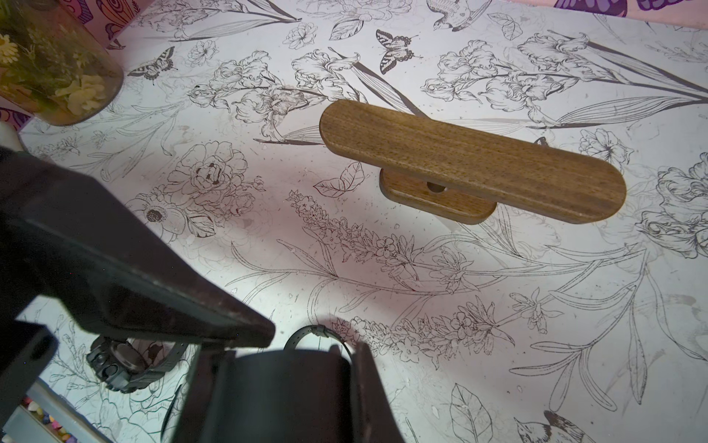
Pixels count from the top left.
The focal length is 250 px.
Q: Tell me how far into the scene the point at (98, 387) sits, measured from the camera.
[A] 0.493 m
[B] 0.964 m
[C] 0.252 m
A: C
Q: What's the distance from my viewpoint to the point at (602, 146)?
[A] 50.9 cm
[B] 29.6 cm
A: B
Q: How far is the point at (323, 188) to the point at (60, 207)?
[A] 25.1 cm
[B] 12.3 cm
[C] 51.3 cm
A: A
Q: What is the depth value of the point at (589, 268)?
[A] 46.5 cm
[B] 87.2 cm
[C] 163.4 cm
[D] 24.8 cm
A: D
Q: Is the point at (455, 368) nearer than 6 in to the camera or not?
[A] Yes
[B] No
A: B
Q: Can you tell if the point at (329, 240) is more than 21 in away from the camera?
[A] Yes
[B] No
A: B
